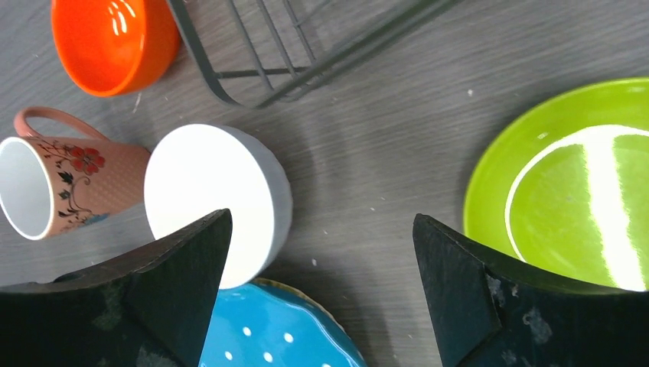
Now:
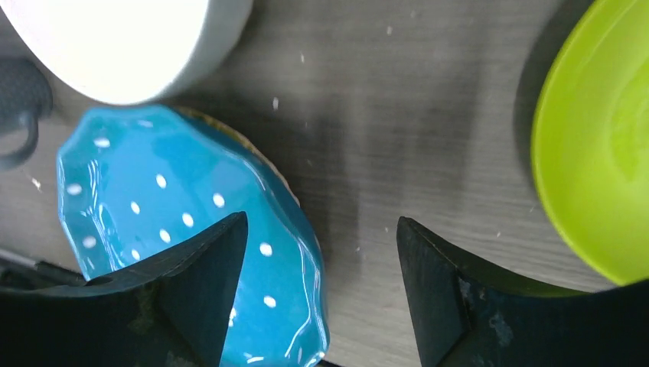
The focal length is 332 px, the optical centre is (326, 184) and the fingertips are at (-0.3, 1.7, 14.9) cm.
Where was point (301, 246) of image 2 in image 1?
[350, 360]
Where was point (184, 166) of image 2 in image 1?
[263, 317]
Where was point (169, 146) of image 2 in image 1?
[251, 305]
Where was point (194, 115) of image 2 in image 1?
[264, 283]
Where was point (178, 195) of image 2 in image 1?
[260, 339]
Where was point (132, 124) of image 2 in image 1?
[229, 296]
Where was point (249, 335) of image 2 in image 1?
out of view
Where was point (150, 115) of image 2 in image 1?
[239, 289]
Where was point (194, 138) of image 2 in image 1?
[270, 298]
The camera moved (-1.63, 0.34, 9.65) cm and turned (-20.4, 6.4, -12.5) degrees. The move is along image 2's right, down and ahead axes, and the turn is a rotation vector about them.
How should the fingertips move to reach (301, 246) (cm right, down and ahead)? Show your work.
In image 1: (350, 360)
Lens distortion: small, but the point shifts too little to triangulate reliably
Estimated depth ≈ 15.5 cm
Right of the camera = (x − centre x) × depth / focal length = (301 − 326) × 15.5 / 332 = -1.2 cm
Down from the camera = (y − centre y) × depth / focal length = (246 − 184) × 15.5 / 332 = 2.9 cm
From the fingertips = (right, down, depth) − fingertips = (-1.2, 2.9, 15.5) − (-0.3, 1.7, 14.9) = (-0.9, 1.2, 0.6) cm
Is that point where the fingertips would close? maybe
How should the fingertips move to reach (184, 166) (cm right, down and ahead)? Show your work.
In image 1: (263, 317)
Lens distortion: small
Corrected for the turn = (263, 317) rotated by (20.4, -6.4, 12.5) degrees = (215, 175)
Disparity in x = 215 − 184 = 31 px
Pixels from centre = 215 − 326 = -111 px
Depth = (focal length × move right − pixels from centre × move ahead) / disparity = (332 × (-1.63) − (-111) × 9.65) / 31 = (-541.16 − (-1071.15)) / 31 = 529.99 / 31 = 17.1 cm
Right of the camera = (x − centre x) × depth / focal length = (184 − 326) × 17.1 / 332 = -7.3 cm
Down from the camera = (y − centre y) × depth / focal length = (166 − 184) × 17.1 / 332 = -0.9 cm
From the fingertips = (right, down, depth) − fingertips = (-7.3, -0.9, 17.1) − (-0.3, 1.7, 14.9) = (-7.0, -2.6, 2.2) cm
Is that point where the fingertips would close? no
